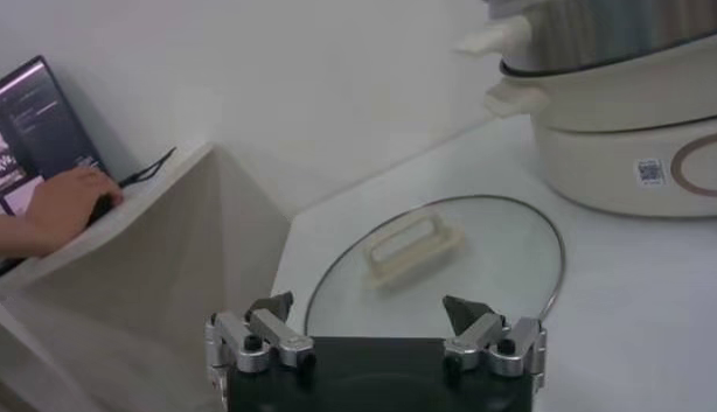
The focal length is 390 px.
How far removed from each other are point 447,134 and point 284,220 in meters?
0.359

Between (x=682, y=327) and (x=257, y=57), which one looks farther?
(x=257, y=57)

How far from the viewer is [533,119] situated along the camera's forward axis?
0.378 m

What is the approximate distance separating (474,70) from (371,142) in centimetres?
21.4

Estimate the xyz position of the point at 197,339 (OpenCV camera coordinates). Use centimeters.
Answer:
(-38.8, 32.1, 91.7)

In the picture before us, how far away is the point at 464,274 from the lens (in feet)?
1.278

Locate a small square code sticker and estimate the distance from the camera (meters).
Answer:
(651,172), 0.300 meters

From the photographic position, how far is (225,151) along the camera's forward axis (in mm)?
720

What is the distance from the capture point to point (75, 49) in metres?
0.647

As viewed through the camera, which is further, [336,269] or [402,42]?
[402,42]

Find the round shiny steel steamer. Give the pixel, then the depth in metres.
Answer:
(633, 131), 0.295 metres

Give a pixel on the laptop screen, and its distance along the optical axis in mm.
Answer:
[26, 125], 673 mm

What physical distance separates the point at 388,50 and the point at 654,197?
45.8 cm

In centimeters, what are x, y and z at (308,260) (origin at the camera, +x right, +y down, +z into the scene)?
(-7.4, 8.2, 57.3)

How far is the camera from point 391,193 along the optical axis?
0.634 m

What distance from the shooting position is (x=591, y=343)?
27.0 centimetres

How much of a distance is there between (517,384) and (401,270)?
0.257 meters

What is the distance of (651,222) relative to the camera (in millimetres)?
331

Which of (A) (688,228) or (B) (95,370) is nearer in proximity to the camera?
(A) (688,228)

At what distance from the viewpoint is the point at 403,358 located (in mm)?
148
